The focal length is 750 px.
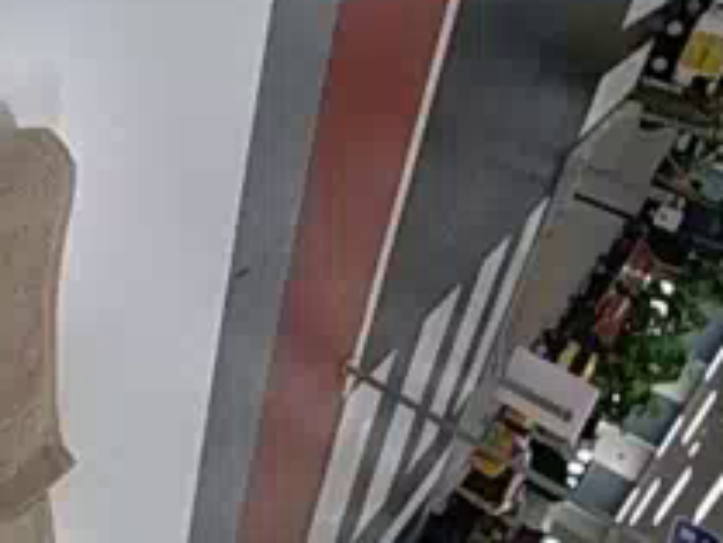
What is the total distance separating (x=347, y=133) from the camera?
2612 mm

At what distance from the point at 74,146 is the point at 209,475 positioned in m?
2.662

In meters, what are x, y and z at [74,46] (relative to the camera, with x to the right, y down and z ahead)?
(-0.141, -0.111, 0.349)

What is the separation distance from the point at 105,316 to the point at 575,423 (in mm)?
7892

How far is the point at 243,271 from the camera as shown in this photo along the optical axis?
2.368 meters

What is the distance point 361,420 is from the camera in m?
4.557

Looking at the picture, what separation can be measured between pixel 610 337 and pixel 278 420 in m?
8.967

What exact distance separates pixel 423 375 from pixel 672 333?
25.244 ft

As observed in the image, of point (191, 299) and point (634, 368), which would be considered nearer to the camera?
point (191, 299)

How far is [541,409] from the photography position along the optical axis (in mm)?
7942

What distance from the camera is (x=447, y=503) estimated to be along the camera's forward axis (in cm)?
965.3

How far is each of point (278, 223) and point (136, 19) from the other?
2069mm

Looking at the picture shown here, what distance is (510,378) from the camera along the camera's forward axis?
26.241 feet

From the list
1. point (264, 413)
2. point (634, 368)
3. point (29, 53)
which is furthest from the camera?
point (634, 368)

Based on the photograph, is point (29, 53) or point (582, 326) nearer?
point (29, 53)

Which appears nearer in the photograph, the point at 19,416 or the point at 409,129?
the point at 19,416

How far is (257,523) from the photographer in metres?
3.709

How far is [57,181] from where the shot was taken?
368 millimetres

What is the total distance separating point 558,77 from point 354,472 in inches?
114.88

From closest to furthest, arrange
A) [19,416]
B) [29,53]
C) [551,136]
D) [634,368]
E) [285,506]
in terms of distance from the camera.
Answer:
1. [29,53]
2. [19,416]
3. [285,506]
4. [551,136]
5. [634,368]

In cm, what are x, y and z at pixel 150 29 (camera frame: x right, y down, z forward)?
(-11.3, -13.0, 38.6)

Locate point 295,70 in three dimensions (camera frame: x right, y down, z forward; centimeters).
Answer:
(-19.1, -57.2, 211.6)

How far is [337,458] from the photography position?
14.710ft
